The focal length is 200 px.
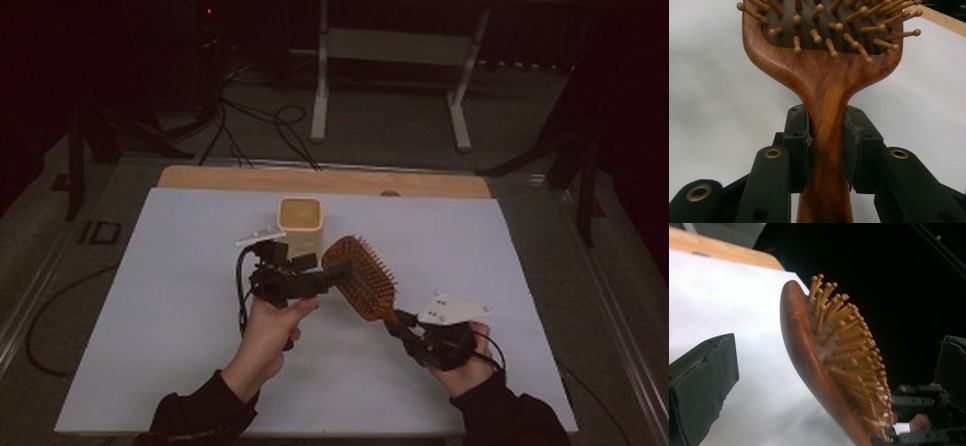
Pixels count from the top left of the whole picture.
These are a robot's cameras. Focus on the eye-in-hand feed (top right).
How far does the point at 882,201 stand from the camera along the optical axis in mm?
69

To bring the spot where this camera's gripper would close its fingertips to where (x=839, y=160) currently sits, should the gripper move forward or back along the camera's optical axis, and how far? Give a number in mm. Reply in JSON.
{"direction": "back", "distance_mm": 26}

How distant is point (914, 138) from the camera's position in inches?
8.60

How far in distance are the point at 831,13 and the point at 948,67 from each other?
0.887 feet

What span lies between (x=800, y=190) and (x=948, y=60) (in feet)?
1.058

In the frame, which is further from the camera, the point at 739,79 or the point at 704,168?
the point at 739,79

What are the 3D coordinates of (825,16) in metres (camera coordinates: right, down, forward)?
(0.004, -0.044, 0.093)

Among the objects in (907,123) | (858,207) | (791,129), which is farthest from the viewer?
(907,123)

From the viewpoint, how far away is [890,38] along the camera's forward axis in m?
0.096

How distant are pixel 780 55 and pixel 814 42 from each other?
16 millimetres

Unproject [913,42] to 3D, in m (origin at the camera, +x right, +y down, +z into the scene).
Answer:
(0.151, -0.109, 0.328)

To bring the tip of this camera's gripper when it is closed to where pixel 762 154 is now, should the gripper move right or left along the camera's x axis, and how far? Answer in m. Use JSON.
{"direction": "left", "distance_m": 0.020}

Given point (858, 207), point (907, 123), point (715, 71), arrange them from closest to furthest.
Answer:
point (858, 207) < point (907, 123) < point (715, 71)

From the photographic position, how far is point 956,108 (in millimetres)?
250

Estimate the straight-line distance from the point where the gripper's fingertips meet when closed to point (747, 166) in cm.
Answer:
10.5

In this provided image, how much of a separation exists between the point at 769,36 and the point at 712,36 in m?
0.262

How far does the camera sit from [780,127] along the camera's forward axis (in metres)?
0.211

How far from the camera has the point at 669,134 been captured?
7.62 inches

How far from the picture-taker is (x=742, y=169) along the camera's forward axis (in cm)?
18.0

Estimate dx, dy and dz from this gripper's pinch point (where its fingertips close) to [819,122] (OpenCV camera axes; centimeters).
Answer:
(-0.1, -0.4, -2.6)

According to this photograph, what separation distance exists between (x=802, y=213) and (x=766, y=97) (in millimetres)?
172

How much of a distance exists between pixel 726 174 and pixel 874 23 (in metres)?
0.166

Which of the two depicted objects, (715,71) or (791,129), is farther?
(715,71)

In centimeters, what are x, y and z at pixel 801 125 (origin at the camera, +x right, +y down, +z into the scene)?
(-0.6, 0.6, 7.8)

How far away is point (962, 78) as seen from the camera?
284 millimetres

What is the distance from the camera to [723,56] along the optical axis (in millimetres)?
269

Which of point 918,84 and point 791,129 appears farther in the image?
point 918,84
